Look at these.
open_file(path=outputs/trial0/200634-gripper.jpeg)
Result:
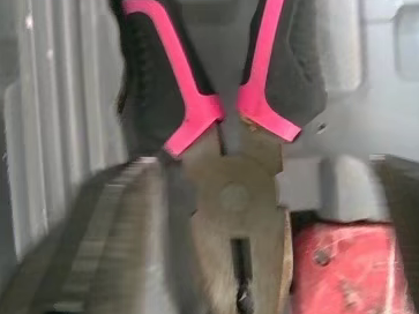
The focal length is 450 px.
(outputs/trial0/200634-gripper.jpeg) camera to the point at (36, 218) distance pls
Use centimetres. The range from the camera to the point at (36, 218) is 11.6 centimeters.
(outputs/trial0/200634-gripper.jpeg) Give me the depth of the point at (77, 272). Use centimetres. From the look of it, the point at (77, 272) is 6.3 centimeters from the camera.
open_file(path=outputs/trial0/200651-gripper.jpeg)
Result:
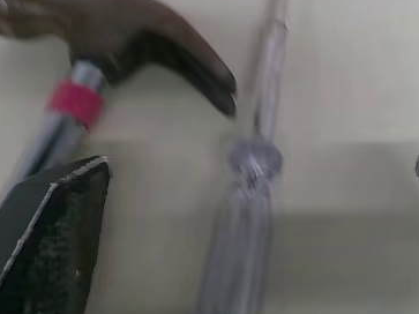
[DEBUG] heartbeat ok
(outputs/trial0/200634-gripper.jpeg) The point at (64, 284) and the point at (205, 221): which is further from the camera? Between the point at (64, 284) and the point at (205, 221), the greater distance from the camera belongs to the point at (205, 221).
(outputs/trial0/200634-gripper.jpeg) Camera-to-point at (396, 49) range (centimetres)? In camera coordinates, the point at (396, 49) has a depth of 12.4 centimeters.
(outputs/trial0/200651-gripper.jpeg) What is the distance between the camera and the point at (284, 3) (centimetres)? From where the picture was taken, the point at (284, 3) is about 12.4 centimeters away.
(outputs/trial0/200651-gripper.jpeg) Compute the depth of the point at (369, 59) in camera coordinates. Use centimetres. The estimated depth of the point at (369, 59) from the camera is 11.8 centimeters.
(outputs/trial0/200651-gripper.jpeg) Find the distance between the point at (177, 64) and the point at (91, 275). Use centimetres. Measured in 3D, the distance from the point at (177, 64) to the point at (91, 275) is 5.5 centimeters.
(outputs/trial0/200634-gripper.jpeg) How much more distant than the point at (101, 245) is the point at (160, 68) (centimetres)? The difference in camera distance, the point at (160, 68) minus the point at (101, 245), is 4.3 centimeters.
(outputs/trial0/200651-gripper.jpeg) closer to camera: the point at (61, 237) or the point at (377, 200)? Out of the point at (61, 237) and the point at (377, 200), closest to the camera is the point at (61, 237).
